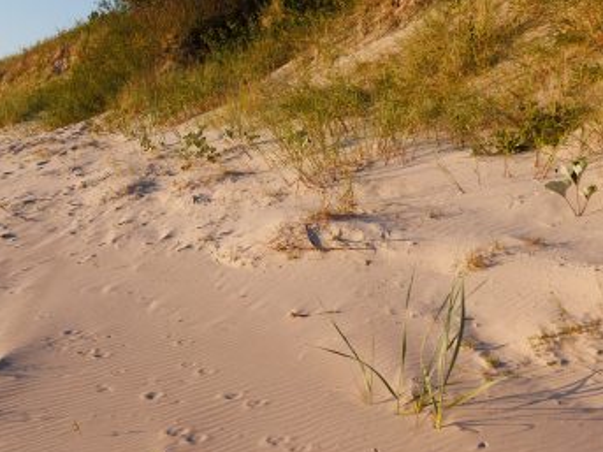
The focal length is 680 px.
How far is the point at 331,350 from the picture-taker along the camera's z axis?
11.2 feet

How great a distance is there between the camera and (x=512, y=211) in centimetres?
463

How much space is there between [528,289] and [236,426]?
1694 millimetres

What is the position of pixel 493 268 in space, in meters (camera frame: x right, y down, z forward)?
(0.99, 0.21, 3.94)

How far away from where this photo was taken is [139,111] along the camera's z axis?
11753mm

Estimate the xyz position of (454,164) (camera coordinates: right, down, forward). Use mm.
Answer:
(1147, -508, 5648)

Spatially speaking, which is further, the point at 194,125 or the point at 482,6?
the point at 194,125

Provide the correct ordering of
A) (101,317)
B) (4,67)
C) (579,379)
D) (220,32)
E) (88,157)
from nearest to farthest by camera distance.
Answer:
(579,379) < (101,317) < (88,157) < (220,32) < (4,67)

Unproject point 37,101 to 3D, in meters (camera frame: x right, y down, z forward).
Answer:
(-6.92, -3.28, 16.65)

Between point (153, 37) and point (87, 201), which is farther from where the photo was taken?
point (153, 37)

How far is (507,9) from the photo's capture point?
8.09 metres

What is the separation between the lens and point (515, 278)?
149 inches

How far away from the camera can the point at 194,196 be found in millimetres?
6217

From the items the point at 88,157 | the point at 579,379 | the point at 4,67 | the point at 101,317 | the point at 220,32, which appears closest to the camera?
the point at 579,379

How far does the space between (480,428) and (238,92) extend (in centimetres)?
800

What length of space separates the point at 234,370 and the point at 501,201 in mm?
2378

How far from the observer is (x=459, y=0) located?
28.3 ft

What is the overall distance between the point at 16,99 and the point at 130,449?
18117 mm

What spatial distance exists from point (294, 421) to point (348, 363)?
0.57 meters

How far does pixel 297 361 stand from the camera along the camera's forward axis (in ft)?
11.0

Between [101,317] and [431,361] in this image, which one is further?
[101,317]

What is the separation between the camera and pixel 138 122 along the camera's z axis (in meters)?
11.3

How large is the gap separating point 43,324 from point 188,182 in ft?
9.63
